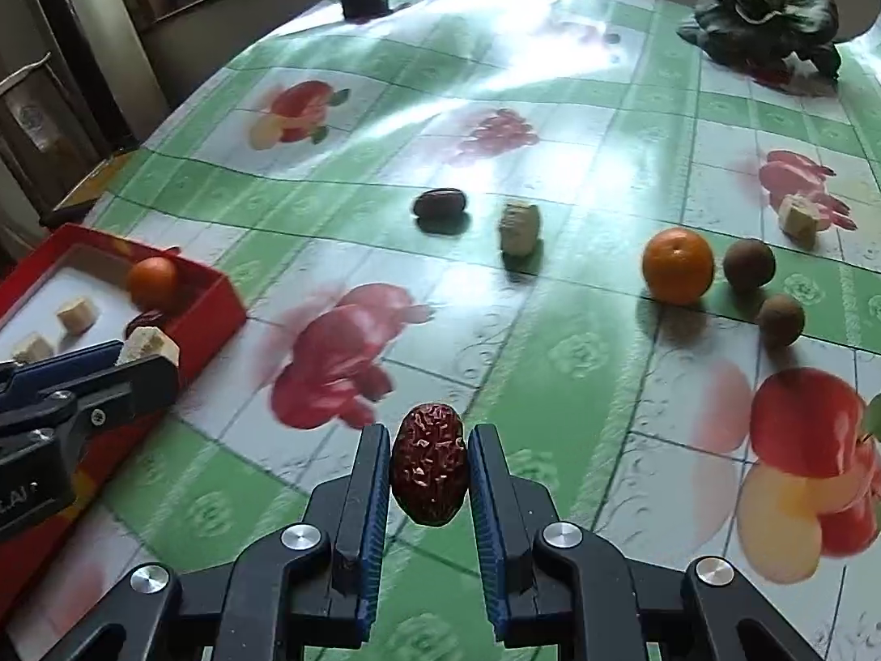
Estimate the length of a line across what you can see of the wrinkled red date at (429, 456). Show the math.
True span ≈ 2.9 cm
Edges: (429, 403), (429, 525)
Apparent span = 525 - 403 = 122 px
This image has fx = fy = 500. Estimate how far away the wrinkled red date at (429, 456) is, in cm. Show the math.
Depth = focal length · true span / apparent span = 500 · 2.9 / 122 = 11.9 cm
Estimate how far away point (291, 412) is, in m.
0.209
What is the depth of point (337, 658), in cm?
13.2
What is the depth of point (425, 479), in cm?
10.9
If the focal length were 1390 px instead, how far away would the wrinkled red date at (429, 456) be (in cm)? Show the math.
Depth = focal length · true span / apparent span = 1390 · 2.9 / 122 = 33.0 cm
